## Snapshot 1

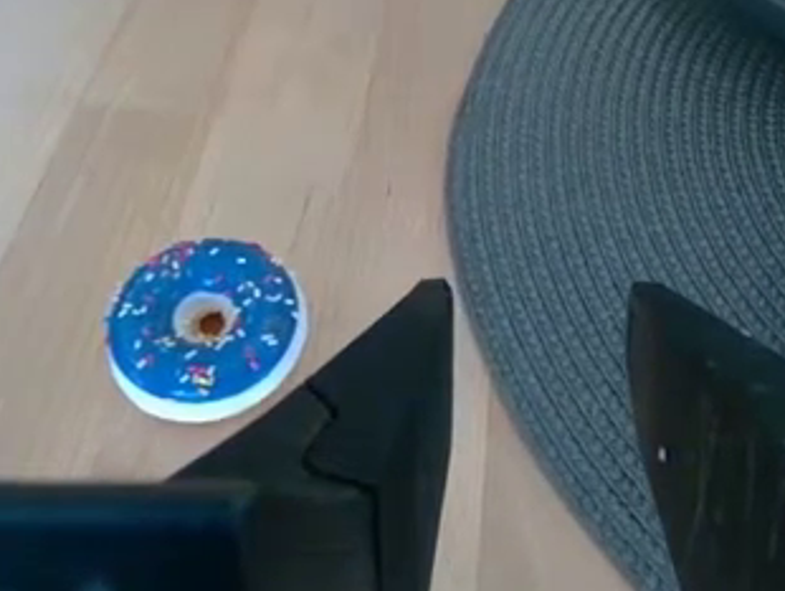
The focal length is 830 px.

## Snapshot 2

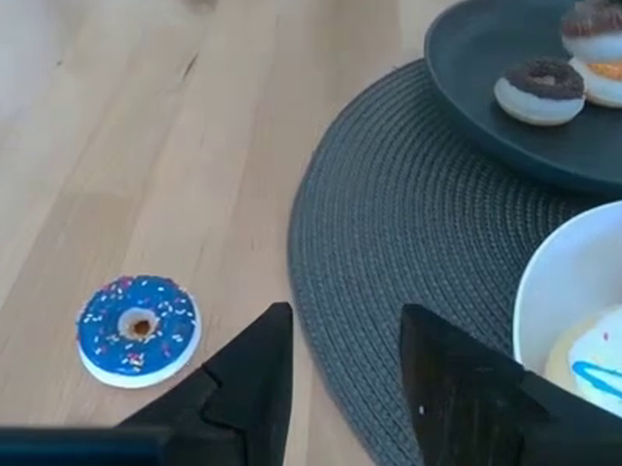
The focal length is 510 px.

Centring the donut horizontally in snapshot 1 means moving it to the right.
